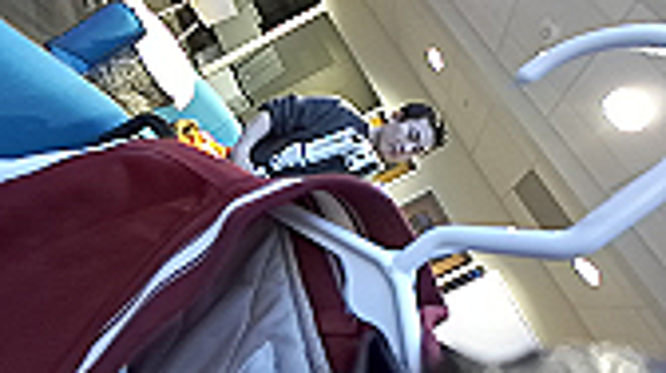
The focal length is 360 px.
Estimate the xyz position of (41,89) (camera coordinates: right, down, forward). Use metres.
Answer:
(-0.636, -0.238, 0.783)

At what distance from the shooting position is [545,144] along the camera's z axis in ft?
7.725

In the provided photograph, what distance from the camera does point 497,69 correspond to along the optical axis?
251.7cm

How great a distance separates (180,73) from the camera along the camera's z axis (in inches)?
68.22

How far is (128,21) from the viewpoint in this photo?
4.874 feet

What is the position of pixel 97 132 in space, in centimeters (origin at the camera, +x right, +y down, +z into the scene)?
(-60.2, -16.5, 92.1)

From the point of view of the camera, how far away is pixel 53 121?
823mm

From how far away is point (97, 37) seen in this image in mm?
1452

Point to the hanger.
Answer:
(465, 244)

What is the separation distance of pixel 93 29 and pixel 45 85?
0.858m

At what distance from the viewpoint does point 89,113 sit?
0.893 metres

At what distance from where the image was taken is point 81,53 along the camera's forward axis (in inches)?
57.19
